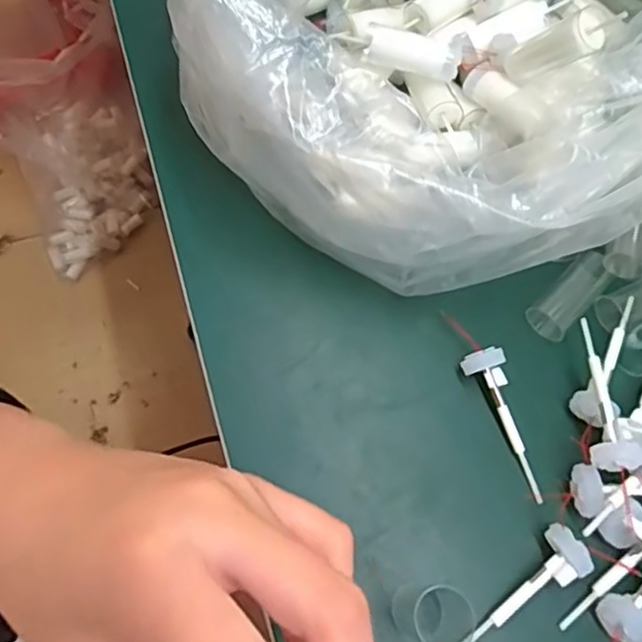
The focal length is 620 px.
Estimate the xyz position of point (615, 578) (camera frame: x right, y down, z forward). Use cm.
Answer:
(12.3, 10.3, 28.1)

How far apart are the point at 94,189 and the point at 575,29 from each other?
3.402 feet

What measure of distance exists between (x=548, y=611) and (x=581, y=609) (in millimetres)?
13

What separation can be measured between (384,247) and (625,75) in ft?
0.420

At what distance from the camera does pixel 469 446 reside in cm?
30.2

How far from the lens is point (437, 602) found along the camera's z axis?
0.920 feet

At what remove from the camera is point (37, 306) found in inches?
43.91

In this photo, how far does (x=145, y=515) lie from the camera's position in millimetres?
173

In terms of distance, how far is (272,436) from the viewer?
299 mm

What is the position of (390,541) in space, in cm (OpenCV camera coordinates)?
(3.0, 9.1, 28.7)

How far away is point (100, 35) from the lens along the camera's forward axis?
0.933 m

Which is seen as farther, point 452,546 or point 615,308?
point 615,308

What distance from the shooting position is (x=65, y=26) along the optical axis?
3.514 ft

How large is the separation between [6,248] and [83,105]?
30.5 centimetres

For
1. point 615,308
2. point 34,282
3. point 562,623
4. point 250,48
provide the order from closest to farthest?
1. point 250,48
2. point 562,623
3. point 615,308
4. point 34,282

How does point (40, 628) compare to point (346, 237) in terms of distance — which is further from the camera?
point (346, 237)

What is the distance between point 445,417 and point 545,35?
19.0cm

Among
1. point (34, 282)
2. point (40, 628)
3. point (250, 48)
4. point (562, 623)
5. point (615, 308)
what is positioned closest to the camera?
point (40, 628)

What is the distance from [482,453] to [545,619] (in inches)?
2.64

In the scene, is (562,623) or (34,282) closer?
(562,623)

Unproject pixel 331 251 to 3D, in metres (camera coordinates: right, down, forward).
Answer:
(0.005, -0.038, 0.315)

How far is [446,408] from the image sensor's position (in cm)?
30.9

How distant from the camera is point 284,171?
0.948 feet
